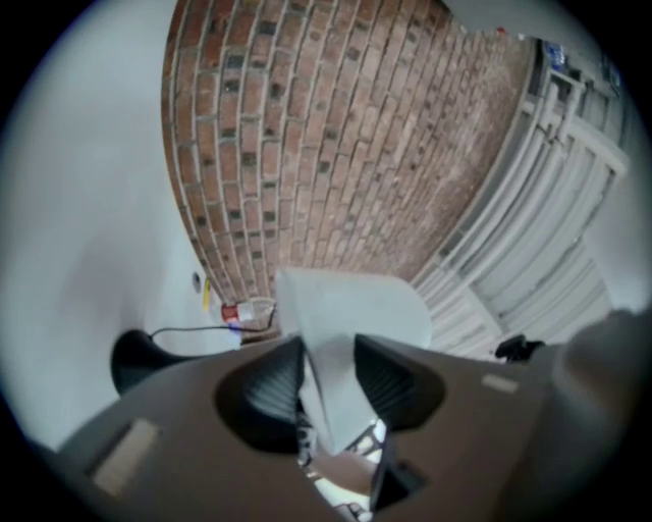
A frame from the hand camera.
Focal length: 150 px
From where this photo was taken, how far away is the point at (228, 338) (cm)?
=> 48.4 centimeters.
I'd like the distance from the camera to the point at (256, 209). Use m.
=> 0.466 meters.
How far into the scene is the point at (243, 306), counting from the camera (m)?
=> 0.415 meters.
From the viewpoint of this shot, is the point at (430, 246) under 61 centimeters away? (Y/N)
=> N.
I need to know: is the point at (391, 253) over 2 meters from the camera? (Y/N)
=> N.
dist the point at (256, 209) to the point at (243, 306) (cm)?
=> 31.0 centimeters.
